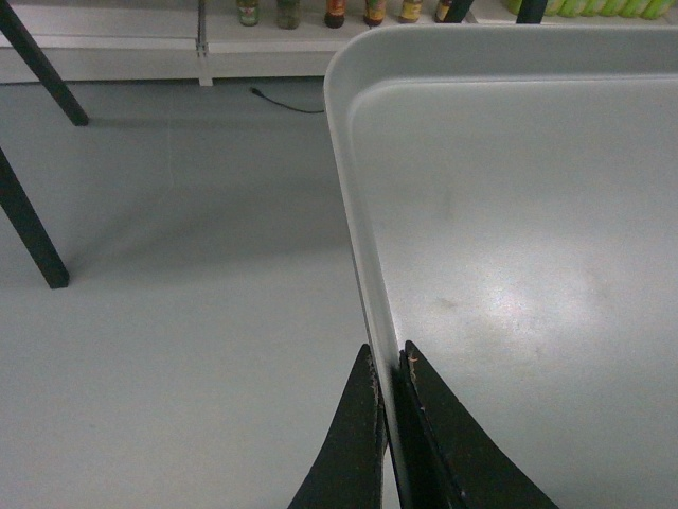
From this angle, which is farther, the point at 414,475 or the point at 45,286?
the point at 45,286

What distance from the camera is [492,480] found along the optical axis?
6.1 cm

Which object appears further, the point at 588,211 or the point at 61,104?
the point at 61,104

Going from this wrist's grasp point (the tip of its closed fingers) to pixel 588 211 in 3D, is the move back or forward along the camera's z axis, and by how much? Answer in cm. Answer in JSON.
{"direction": "forward", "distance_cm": 3.2}

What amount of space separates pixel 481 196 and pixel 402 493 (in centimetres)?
8.6

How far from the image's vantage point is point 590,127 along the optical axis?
0.498ft

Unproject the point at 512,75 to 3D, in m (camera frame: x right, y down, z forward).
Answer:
(0.062, -0.068, 0.156)

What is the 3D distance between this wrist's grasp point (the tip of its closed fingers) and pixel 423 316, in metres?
0.016

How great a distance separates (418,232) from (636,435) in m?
0.073

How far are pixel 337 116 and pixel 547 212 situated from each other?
7.1 centimetres

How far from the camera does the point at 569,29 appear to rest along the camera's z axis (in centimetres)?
16.0

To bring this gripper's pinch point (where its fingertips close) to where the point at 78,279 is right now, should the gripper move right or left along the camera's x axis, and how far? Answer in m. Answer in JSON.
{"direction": "left", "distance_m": 0.631}

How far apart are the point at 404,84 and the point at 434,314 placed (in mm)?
85

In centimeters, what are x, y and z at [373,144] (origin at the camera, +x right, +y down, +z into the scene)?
(0.9, -3.7, 13.5)

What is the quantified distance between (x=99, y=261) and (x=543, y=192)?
3.626 feet

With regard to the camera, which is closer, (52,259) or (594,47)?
(594,47)

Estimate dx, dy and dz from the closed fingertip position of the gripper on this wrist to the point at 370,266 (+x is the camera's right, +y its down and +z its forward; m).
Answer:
(-0.002, -0.021, 0.010)

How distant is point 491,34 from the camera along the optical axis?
0.142m

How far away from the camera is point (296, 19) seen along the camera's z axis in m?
1.340

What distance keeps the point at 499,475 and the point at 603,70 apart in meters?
0.167

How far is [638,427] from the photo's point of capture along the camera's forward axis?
10.1 cm

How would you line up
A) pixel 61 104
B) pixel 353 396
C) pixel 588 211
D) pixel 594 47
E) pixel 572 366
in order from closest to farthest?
pixel 353 396 → pixel 572 366 → pixel 588 211 → pixel 594 47 → pixel 61 104

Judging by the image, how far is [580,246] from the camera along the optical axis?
0.124m

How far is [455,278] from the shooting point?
114 mm

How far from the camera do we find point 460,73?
150 millimetres

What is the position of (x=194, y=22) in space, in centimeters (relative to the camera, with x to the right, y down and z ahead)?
(-46.2, -73.8, 131.0)

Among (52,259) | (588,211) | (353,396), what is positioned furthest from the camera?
(52,259)
